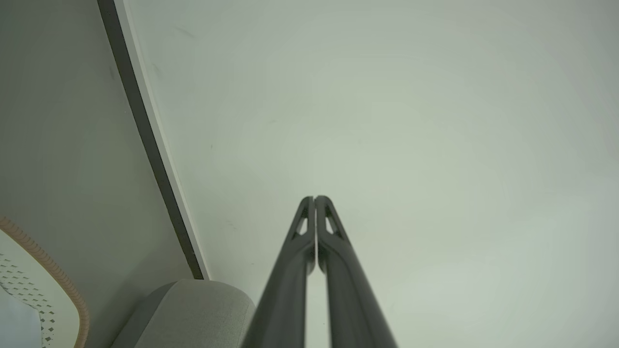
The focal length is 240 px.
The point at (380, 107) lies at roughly 59.7 centimetres from the camera.
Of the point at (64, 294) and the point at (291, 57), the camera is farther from the point at (291, 57).
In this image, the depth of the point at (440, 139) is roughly 63.5 centimetres.
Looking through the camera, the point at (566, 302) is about 97.7 centimetres away.
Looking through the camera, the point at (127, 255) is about 61.7 centimetres away.
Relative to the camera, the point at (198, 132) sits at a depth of 64.4 centimetres.
